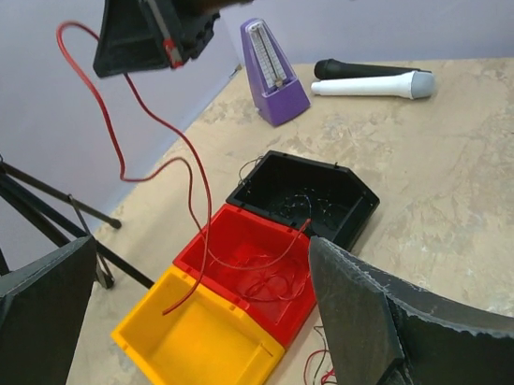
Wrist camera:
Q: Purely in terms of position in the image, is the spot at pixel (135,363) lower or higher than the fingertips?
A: lower
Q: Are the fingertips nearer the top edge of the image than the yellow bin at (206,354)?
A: yes
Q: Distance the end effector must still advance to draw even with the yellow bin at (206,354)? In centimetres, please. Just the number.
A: 7.0
